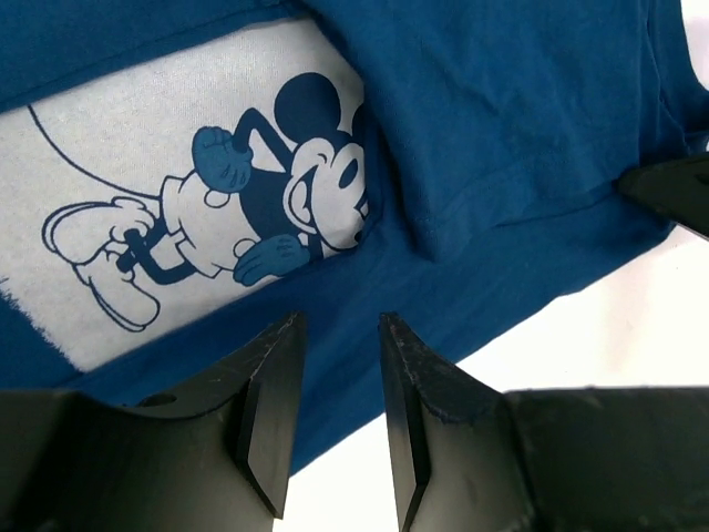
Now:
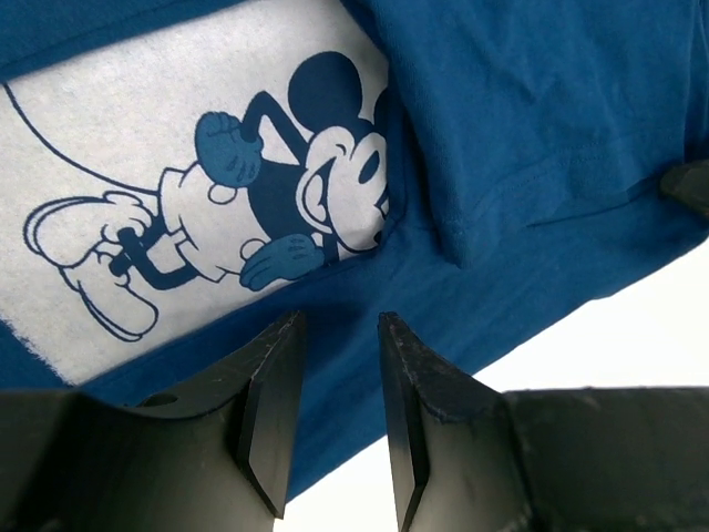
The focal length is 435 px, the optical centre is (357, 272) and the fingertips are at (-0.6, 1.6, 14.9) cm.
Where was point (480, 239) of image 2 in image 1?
[451, 238]
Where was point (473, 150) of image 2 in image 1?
[441, 157]
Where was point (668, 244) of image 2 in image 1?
[631, 242]
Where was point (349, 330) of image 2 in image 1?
[333, 322]
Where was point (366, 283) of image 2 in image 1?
[347, 277]
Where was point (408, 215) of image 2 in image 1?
[384, 216]
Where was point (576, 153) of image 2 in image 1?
[539, 159]
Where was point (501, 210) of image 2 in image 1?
[470, 211]
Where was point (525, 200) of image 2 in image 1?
[493, 202]
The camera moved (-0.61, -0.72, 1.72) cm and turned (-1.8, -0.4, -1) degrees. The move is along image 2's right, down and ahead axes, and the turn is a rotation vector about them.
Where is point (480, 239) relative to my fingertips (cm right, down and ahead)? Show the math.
Same point in image 1: (451, 238)
Lens distortion: small
Corrected for the turn = (451, 238) rotated by (1.8, 0.4, 1) degrees = (455, 226)
Disparity in x = 455 - 480 = -25 px
Pixels from centre = 455 - 357 = 98 px
Depth = (focal length · move right - pixels from centre · move ahead) / disparity = (435 · (-0.61) - 98 · 1.72) / (-25) = (-265.35 - 168.56) / (-25) = -433.91 / (-25) = 17.4 cm
Right of the camera = (x - centre x) · depth / focal length = (480 - 357) · 17.4 / 435 = 4.9 cm
Down from the camera = (y - centre y) · depth / focal length = (239 - 272) · 17.4 / 435 = -1.3 cm
Offset = (right, down, depth) - fingertips = (4.9, -1.3, 17.4) - (-0.6, 1.6, 14.9) = (5.5, -2.9, 2.5) cm
Between the fingers? no
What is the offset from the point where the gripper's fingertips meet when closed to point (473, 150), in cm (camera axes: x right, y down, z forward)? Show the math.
Same point in image 1: (441, 157)
Lens distortion: small
Corrected for the turn = (441, 157) rotated by (1.8, 0.4, 1) degrees = (447, 144)
Disparity in x = 447 - 473 = -26 px
Pixels from centre = 447 - 357 = 90 px
Depth = (focal length · move right - pixels from centre · move ahead) / disparity = (435 · (-0.61) - 90 · 1.72) / (-26) = (-265.35 - 154.8) / (-26) = -420.15 / (-26) = 16.2 cm
Right of the camera = (x - centre x) · depth / focal length = (473 - 357) · 16.2 / 435 = 4.3 cm
Down from the camera = (y - centre y) · depth / focal length = (150 - 272) · 16.2 / 435 = -4.5 cm
Offset = (right, down, depth) - fingertips = (4.3, -4.5, 16.2) - (-0.6, 1.6, 14.9) = (4.9, -6.1, 1.3) cm
Between the fingers? no
